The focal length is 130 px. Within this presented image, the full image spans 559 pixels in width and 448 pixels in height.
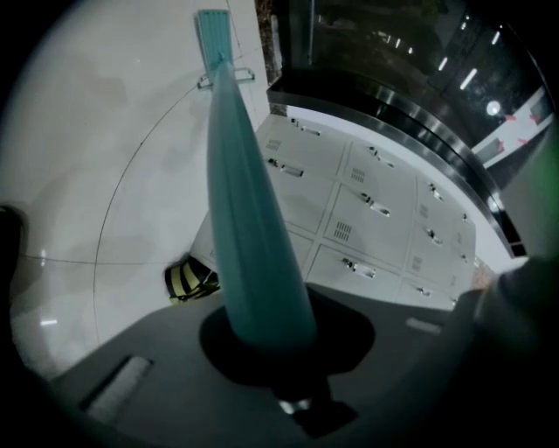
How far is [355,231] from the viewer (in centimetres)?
49.5

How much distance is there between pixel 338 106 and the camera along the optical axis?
461 millimetres

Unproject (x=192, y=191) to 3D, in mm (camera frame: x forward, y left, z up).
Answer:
(421, 319, 114)

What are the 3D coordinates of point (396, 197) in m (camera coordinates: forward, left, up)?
(0.514, -0.568, 0.124)

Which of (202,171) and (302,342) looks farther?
(202,171)

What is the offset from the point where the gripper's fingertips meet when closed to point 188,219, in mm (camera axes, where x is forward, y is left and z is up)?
(340, 365, 67)

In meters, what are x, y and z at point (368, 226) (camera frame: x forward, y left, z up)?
(0.496, -0.369, -0.015)

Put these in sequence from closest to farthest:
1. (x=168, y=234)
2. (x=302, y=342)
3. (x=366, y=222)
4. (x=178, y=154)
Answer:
1. (x=302, y=342)
2. (x=178, y=154)
3. (x=168, y=234)
4. (x=366, y=222)

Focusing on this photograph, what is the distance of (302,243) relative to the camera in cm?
49.8

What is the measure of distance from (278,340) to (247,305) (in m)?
0.029

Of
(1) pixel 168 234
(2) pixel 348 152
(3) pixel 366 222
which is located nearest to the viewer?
(1) pixel 168 234

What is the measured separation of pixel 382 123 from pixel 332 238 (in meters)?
0.586

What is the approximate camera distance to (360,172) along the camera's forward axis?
21.48 inches

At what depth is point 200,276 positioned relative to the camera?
468mm

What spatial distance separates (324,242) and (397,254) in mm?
357

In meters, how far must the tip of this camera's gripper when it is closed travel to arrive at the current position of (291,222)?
0.411

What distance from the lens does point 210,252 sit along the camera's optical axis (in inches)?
20.03

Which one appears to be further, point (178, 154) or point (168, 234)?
point (168, 234)

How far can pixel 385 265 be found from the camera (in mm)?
459

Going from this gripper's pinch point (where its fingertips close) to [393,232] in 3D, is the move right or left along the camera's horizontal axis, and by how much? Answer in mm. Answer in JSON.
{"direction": "right", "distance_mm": 498}

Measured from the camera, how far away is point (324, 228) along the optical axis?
0.504 metres

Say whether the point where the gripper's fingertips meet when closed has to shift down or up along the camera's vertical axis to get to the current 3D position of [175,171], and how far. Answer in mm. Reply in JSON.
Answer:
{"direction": "up", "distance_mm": 210}

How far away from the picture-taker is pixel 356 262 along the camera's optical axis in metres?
0.472

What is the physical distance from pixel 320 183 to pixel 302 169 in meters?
0.101

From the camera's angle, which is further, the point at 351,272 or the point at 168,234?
the point at 351,272

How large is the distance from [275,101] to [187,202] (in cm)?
65.9

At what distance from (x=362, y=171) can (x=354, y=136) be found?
232mm
